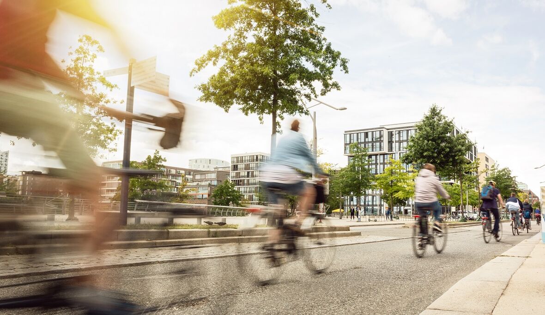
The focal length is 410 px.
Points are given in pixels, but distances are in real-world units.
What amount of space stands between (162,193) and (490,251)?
8570mm

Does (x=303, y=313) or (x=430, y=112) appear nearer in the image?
(x=303, y=313)

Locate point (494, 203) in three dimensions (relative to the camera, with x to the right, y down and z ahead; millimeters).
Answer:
(6070, 1270, 11164)

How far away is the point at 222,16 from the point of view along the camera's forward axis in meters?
16.1

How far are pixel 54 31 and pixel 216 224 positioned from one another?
7.95ft

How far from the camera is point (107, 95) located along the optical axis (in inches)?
85.2

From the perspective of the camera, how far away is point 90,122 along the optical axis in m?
2.09

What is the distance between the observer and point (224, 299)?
3.80 m

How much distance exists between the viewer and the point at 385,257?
287 inches

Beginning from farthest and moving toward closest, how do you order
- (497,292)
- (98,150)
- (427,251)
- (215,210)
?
(427,251) > (497,292) > (215,210) > (98,150)

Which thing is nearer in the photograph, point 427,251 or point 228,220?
point 228,220

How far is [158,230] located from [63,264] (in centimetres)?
62

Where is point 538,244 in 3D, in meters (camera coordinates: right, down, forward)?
(6.62, 2.16, 10.14)

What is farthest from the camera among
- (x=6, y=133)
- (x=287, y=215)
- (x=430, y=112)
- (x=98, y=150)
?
(x=430, y=112)

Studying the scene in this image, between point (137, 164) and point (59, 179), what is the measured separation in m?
0.45

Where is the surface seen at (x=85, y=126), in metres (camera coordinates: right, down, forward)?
(-0.91, -0.15, 1.99)

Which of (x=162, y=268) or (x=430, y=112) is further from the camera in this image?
(x=430, y=112)

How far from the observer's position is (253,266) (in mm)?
5285

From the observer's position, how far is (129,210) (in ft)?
7.51

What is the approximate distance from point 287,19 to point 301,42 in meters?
1.06

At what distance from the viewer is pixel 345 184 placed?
138 feet

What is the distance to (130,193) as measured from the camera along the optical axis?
7.45 ft

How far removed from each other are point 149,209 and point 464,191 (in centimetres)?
6668
